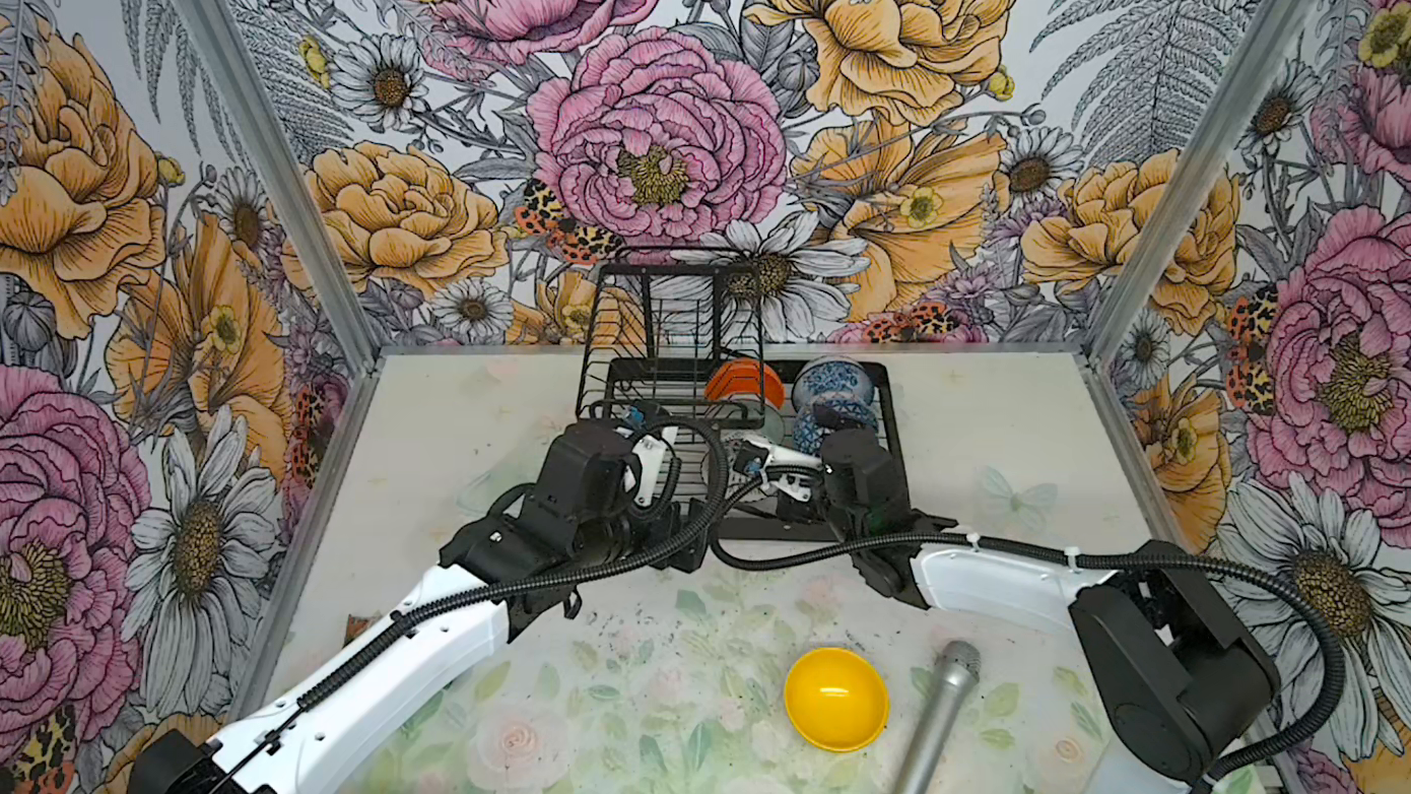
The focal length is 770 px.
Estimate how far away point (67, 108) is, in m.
0.688
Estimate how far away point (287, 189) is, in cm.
101.2
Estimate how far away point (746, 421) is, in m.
0.830
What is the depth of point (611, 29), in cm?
90.4
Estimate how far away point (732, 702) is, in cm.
87.9
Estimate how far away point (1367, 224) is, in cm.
78.1
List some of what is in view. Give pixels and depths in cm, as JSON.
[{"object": "yellow plastic bowl", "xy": [834, 700], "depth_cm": 86.5}, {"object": "blue floral ceramic bowl", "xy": [829, 374], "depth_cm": 113.1}, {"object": "orange plastic bowl", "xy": [767, 382], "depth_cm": 108.8}, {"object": "silver microphone", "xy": [958, 665], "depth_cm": 86.5}]
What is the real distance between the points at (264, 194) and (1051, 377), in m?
1.175
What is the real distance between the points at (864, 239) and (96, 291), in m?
0.911
